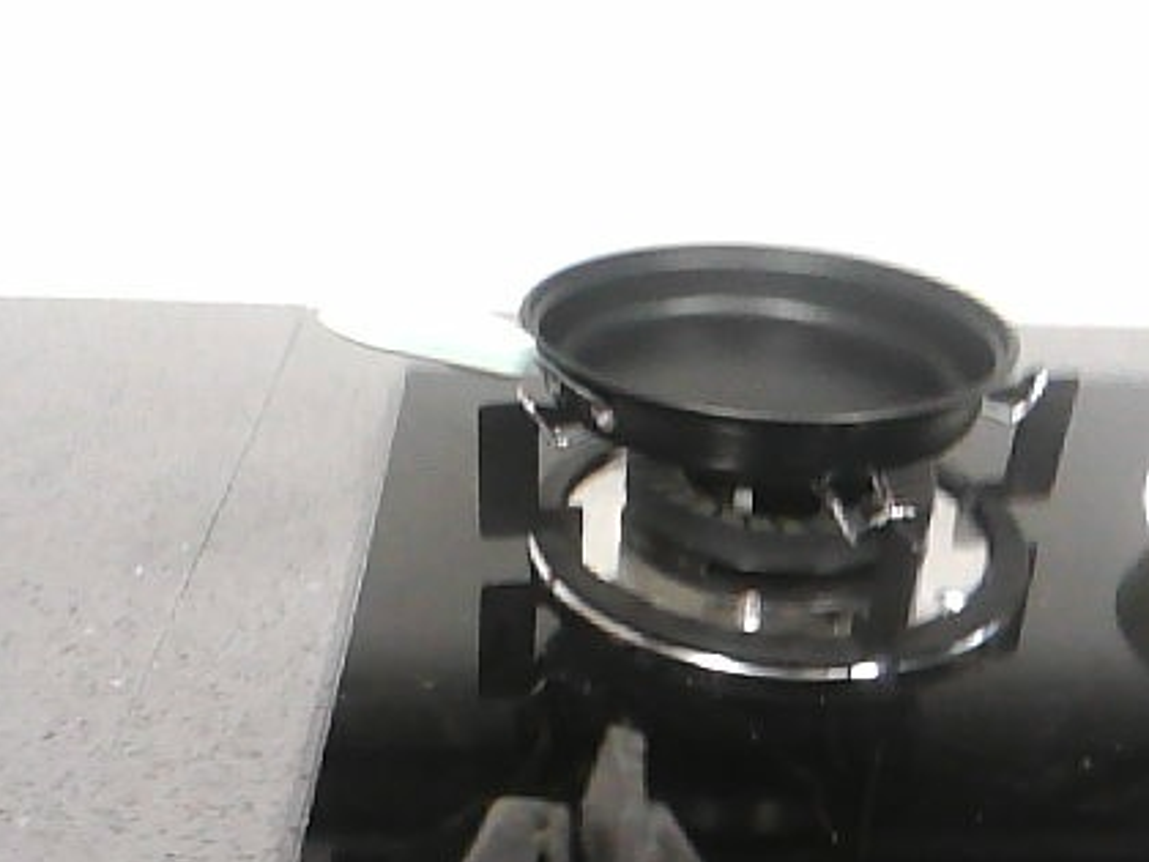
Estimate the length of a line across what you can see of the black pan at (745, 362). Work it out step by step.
Physical size ≈ 15.1 cm
Opposite edges: (543, 363), (1013, 363)
Apparent size = 1013 - 543 = 470 px
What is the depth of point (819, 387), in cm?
47.0
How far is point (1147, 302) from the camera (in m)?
0.74
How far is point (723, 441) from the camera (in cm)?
38.8
